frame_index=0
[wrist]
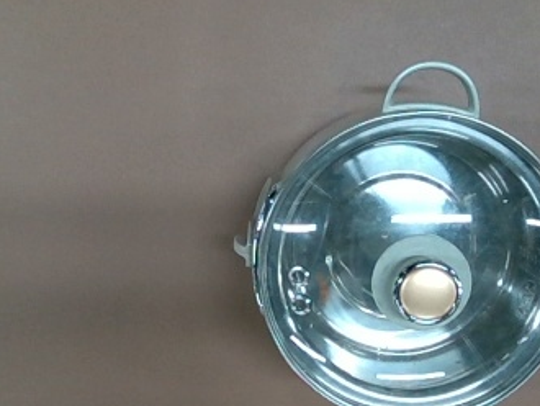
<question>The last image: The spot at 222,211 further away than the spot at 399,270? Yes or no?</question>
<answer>Yes</answer>
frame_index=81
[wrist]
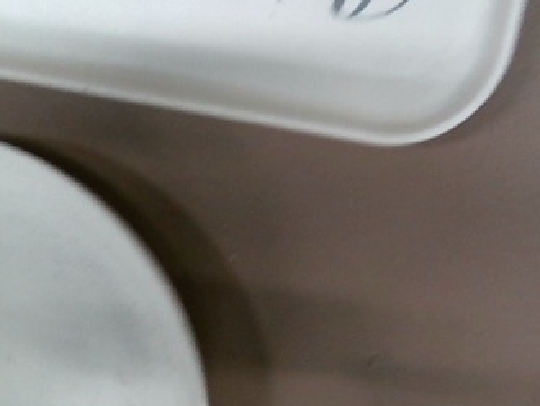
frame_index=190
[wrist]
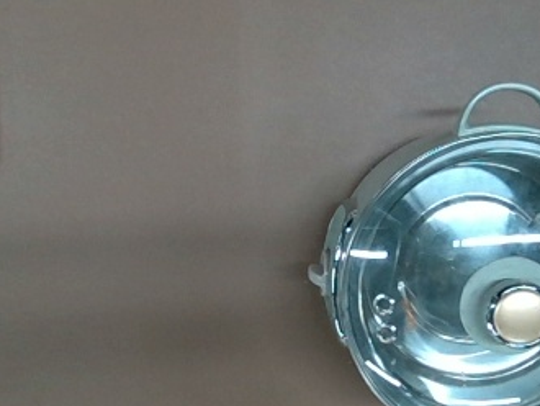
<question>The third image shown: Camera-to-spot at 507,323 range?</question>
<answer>40.7 cm</answer>
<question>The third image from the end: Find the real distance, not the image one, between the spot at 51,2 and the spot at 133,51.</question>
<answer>8.7 cm</answer>
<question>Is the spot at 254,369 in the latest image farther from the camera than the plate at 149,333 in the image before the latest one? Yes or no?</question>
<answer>Yes</answer>
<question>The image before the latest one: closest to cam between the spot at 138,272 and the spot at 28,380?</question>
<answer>The spot at 138,272</answer>
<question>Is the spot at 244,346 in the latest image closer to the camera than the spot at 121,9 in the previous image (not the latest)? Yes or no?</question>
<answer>No</answer>
